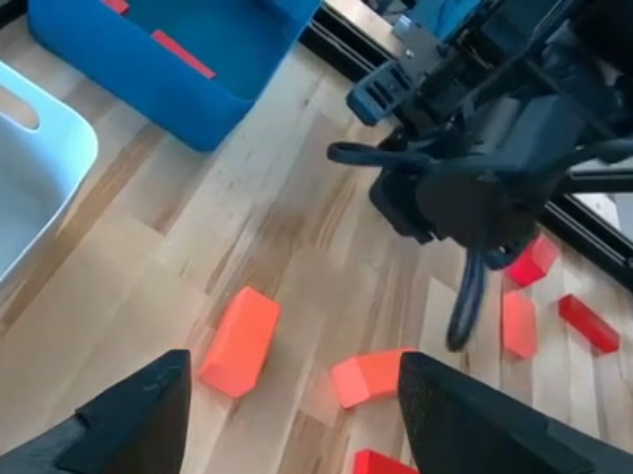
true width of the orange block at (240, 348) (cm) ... 3.3
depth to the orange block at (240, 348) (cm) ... 30.9
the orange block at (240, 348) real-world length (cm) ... 6.5
